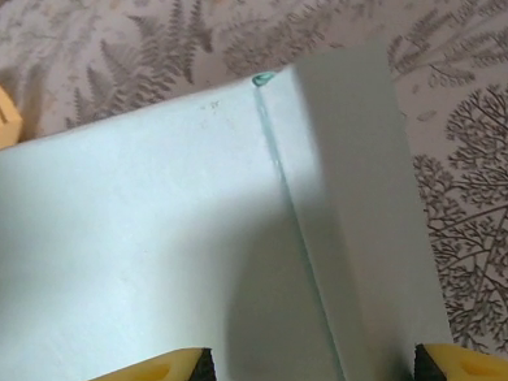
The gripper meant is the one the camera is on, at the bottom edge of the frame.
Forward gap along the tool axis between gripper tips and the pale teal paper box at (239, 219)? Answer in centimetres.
1.3 cm
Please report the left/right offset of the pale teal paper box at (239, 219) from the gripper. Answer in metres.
0.014 m left
